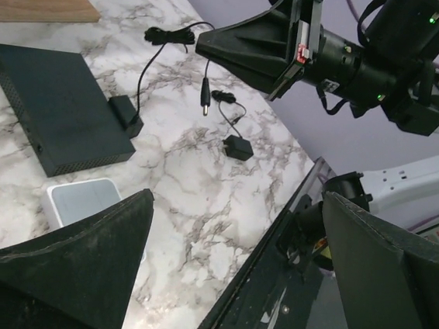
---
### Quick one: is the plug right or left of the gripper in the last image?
Left

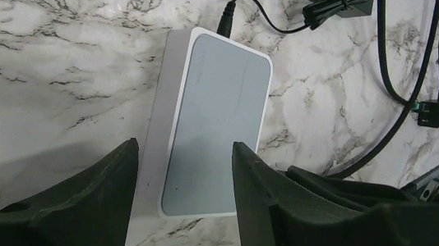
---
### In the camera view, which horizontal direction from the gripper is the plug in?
Right

